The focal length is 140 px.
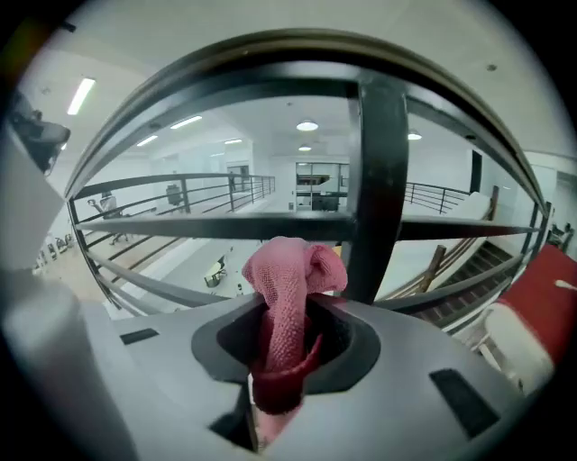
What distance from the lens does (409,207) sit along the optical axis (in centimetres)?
473.0

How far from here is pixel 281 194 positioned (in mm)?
8236

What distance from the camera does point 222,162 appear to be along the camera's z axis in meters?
4.699

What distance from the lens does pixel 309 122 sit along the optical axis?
2.889m
